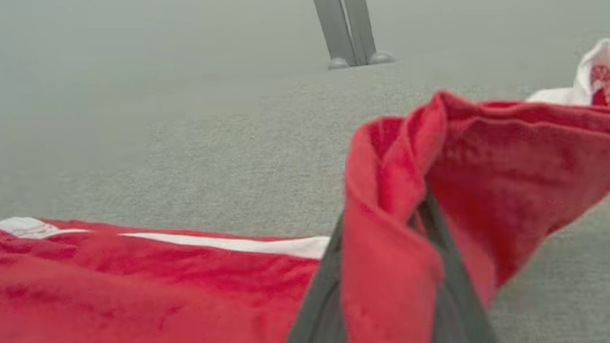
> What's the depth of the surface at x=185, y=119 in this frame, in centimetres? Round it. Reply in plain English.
The surface at x=185, y=119 is at a depth of 37 cm.
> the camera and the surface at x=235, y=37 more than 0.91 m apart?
no
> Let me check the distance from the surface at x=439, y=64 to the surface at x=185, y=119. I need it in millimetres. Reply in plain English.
The surface at x=185, y=119 lies at a distance from the surface at x=439, y=64 of about 209 mm.
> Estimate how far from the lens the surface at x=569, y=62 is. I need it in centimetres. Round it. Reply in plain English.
The surface at x=569, y=62 appears at a camera distance of 29 cm.
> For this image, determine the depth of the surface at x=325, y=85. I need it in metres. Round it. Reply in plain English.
In this image, the depth of the surface at x=325, y=85 is roughly 0.36 m.
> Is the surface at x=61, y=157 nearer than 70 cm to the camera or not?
yes
